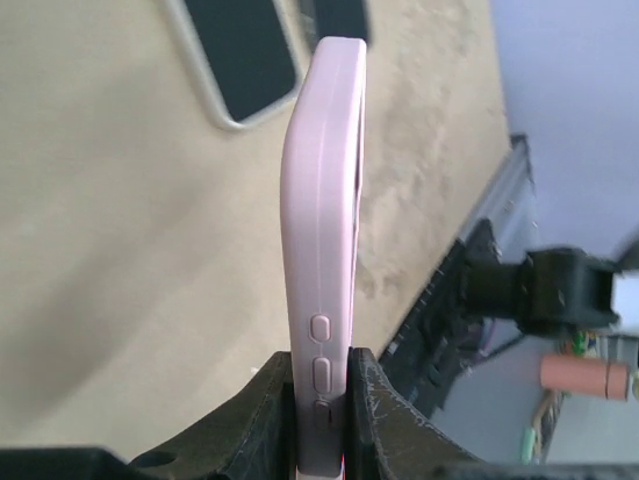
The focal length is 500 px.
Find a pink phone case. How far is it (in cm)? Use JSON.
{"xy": [322, 188], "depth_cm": 8.3}
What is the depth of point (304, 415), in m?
0.109
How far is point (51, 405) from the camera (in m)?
0.211
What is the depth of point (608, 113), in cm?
63.7
